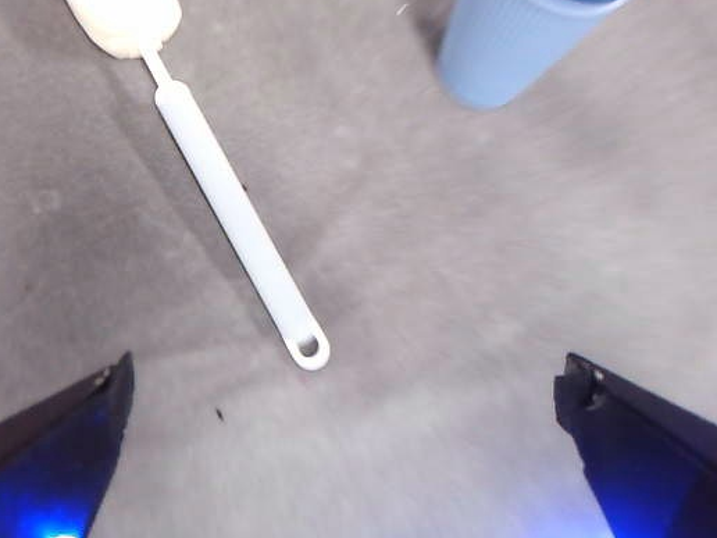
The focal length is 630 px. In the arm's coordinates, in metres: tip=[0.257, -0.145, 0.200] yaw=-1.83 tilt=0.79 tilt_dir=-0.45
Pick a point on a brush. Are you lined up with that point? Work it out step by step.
Brush: pixel (229, 186)
Going straight down, the gripper lands at: (277, 462)
Offset right in the image: about -0.031 m
Offset up in the image: about 0.130 m
Image right, in the arm's axes = (cos(yaw), sin(yaw)) = (cos(-1.83), sin(-1.83)) = (-0.256, -0.967)
Image up, in the arm's axes = (-sin(yaw), cos(yaw)) = (0.967, -0.256)
Move = offset right * image right + offset up * image up = -0.031 * (-0.256, -0.967) + 0.130 * (0.967, -0.256) = (0.134, -0.003) m
Goal = tip + move = (0.257, -0.145) + (0.134, -0.003) = (0.391, -0.148) m
Length of the move = sqrt(0.134^2 + (-0.003)^2) = 0.134 m
Lined up (within 0.02 m)? 0.134 >= 0.02, so no
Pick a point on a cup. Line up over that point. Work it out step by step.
Cup: pixel (537, 6)
Going straight down, the gripper lands at: (277, 462)
Offset right in the image: about 0.108 m
Offset up in the image: about 0.199 m
Image right, in the arm's axes = (cos(yaw), sin(yaw)) = (cos(-1.83), sin(-1.83)) = (-0.256, -0.967)
Image up, in the arm's axes = (-sin(yaw), cos(yaw)) = (0.967, -0.256)
Move = offset right * image right + offset up * image up = 0.108 * (-0.256, -0.967) + 0.199 * (0.967, -0.256) = (0.165, -0.155) m
Goal = tip + move = (0.257, -0.145) + (0.165, -0.155) = (0.422, -0.300) m
Length of the move = sqrt(0.165^2 + (-0.155)^2) = 0.226 m
Lined up before moving (within 0.02 m)? 0.226 >= 0.02, so no
